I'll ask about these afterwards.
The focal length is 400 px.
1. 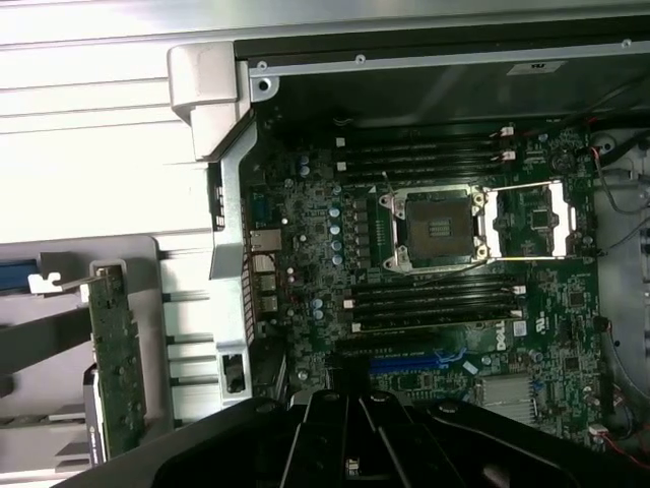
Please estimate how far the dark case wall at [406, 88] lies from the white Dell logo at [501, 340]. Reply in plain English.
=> The real-world distance between the dark case wall at [406, 88] and the white Dell logo at [501, 340] is approximately 238 millimetres.
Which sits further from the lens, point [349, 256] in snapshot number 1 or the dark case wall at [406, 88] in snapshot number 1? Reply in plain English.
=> Between the dark case wall at [406, 88] in snapshot number 1 and point [349, 256] in snapshot number 1, the greater distance from the camera belongs to point [349, 256] in snapshot number 1.
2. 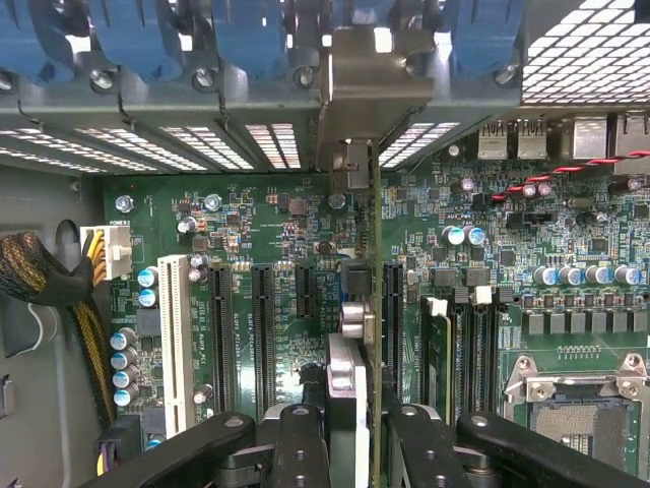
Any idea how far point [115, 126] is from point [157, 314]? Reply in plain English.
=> In the real scene, point [115, 126] and point [157, 314] are separated by 116 millimetres, point to point.
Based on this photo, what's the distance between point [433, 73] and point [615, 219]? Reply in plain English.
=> A string stretched from point [433, 73] to point [615, 219] would measure 169 millimetres.
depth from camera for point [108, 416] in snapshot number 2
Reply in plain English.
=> Point [108, 416] in snapshot number 2 is at a depth of 191 millimetres.
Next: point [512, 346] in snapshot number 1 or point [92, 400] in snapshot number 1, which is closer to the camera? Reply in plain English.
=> Point [512, 346] in snapshot number 1 and point [92, 400] in snapshot number 1 differ in depth, and the closer of them is point [92, 400] in snapshot number 1.
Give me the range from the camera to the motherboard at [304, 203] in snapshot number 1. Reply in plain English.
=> By my estimate, the motherboard at [304, 203] in snapshot number 1 is 352 millimetres from the camera.
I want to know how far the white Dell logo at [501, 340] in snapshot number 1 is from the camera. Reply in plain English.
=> Measured from the camera, the white Dell logo at [501, 340] in snapshot number 1 is 359 millimetres away.
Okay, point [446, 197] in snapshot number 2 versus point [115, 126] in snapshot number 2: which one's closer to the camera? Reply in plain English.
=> Of the two, point [446, 197] in snapshot number 2 and point [115, 126] in snapshot number 2, the one nearest the camera is point [115, 126] in snapshot number 2.
